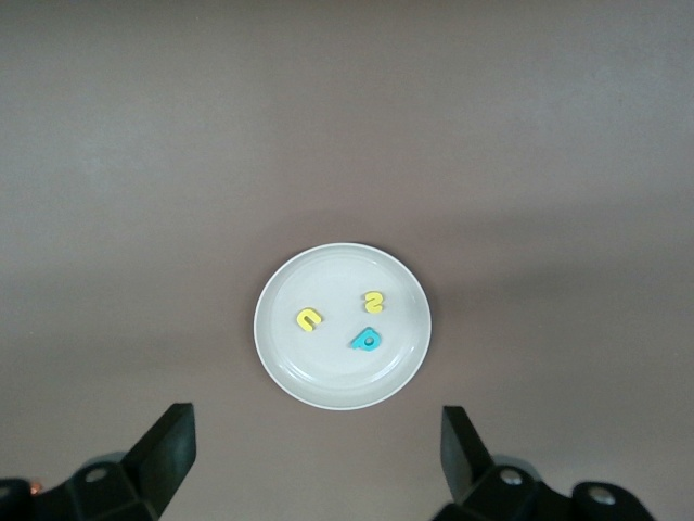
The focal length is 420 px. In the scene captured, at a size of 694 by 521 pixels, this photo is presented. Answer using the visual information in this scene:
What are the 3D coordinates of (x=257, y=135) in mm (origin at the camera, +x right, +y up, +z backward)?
(-98, 135, -446)

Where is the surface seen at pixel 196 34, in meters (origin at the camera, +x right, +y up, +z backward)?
(-0.156, 0.232, -0.423)

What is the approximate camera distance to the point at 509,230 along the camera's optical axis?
0.47 meters

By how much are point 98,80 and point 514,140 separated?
1.456 ft

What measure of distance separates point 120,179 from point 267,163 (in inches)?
6.30

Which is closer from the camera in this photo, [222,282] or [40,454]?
[222,282]

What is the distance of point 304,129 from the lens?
17.56 inches

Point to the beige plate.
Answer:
[325, 385]

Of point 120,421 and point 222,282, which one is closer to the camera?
point 222,282

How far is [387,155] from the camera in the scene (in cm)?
45.4

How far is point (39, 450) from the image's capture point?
518mm

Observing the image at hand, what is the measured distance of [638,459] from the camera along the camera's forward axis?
54.3 cm

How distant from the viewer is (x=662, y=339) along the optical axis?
50.7cm

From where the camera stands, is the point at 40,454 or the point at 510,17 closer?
the point at 510,17

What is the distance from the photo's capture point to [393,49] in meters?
0.43

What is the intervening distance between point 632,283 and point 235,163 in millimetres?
478

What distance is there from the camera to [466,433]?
0.413 feet

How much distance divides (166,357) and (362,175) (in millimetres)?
314
